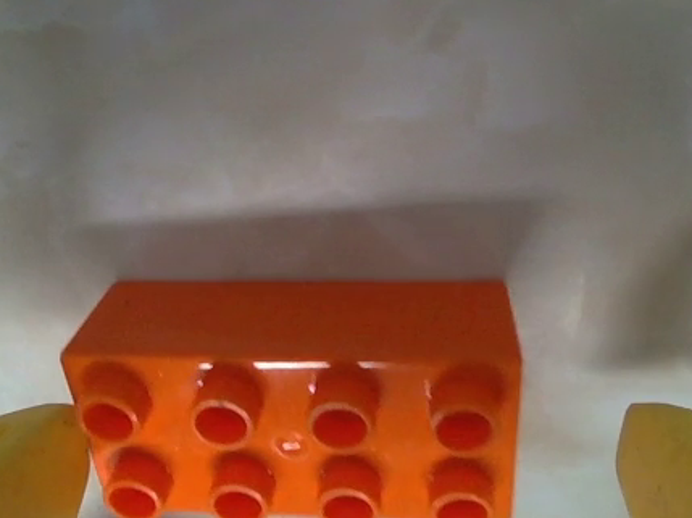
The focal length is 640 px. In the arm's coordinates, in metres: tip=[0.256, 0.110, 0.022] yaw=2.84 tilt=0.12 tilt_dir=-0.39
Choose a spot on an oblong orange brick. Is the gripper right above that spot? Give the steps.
Oblong orange brick: pixel (300, 421)
Going straight down, the gripper lands at: (352, 435)
Offset right in the picture: about -0.007 m
Offset up in the picture: about 0.005 m
Picture right, in the arm's axes = (cos(yaw), sin(yaw)) = (cos(2.84), sin(2.84)) = (-0.955, 0.297)
Picture up, in the arm's axes = (-sin(yaw), cos(yaw)) = (-0.297, -0.955)
Move = offset right * picture right + offset up * picture up = -0.007 * (-0.955, 0.297) + 0.005 * (-0.297, -0.955) = (0.005, -0.007) m
Target = tip + move = (0.256, 0.110) + (0.005, -0.007) = (0.261, 0.103) m
Distance to move = sqrt(0.005^2 + (-0.007)^2) = 0.009 m
Lined up (within 0.02 m)? 0.009 < 0.02, so yes
